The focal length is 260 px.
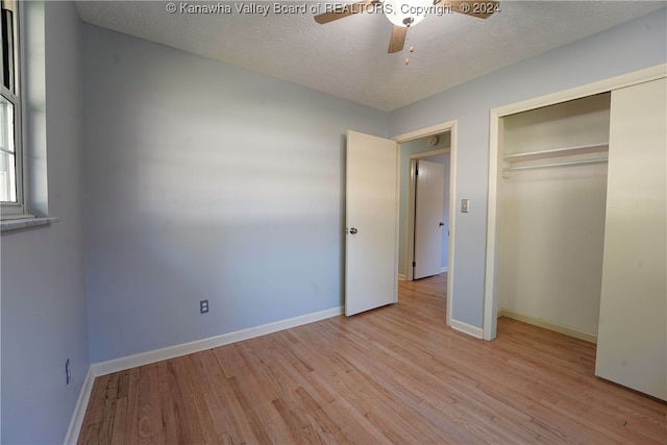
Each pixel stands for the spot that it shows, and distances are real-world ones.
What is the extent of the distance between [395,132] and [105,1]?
8.90ft

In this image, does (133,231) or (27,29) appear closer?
(27,29)

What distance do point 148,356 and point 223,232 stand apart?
1.06 m

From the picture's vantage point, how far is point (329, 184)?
2.87 meters

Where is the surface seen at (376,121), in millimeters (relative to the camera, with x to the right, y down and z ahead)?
(533, -1245, 3240)

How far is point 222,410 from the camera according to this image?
5.09 feet

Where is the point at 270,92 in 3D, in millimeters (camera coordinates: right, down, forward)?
(-587, -1213, 2449)

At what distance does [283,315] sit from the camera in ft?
8.52

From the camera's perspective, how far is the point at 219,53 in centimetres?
209

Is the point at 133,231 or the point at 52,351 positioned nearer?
the point at 52,351

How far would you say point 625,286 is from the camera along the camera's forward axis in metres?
1.70

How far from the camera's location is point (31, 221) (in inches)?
35.1

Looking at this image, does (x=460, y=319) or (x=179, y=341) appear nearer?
(x=179, y=341)

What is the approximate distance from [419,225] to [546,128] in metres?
2.13

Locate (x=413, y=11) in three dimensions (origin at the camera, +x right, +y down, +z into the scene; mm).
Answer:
(385, -1016, 1270)

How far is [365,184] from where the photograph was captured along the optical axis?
291 centimetres

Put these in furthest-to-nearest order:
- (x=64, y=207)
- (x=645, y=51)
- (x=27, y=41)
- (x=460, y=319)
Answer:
1. (x=460, y=319)
2. (x=645, y=51)
3. (x=64, y=207)
4. (x=27, y=41)

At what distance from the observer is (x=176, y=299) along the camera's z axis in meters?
2.08

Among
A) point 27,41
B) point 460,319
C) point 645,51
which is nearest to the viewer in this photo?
point 27,41

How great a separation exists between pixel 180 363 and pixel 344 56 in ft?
8.88

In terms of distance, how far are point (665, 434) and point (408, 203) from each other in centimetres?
324

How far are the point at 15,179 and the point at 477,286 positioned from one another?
3040 mm

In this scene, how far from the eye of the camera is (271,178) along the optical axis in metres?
2.46
